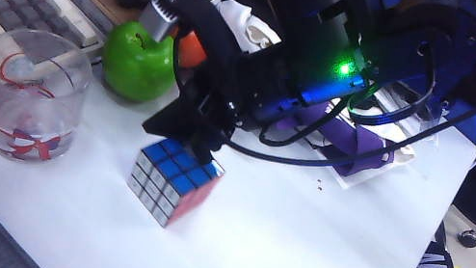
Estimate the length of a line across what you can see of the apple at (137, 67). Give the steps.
Actual size ≈ 8.0 cm
Opposite edges: (136, 22), (139, 100)
Size in the image = sqrt((139 - 136)^2 + (100 - 22)^2) = 78 px
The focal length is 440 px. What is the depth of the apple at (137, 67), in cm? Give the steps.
Depth = focal length * actual size / size in the image = 440 * 8.0 / 78 = 45.1 cm
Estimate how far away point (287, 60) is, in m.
0.322
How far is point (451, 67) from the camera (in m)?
0.275
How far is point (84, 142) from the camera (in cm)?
42.7
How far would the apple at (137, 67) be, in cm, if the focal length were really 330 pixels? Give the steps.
Depth = focal length * actual size / size in the image = 330 * 8.0 / 78 = 33.8 cm
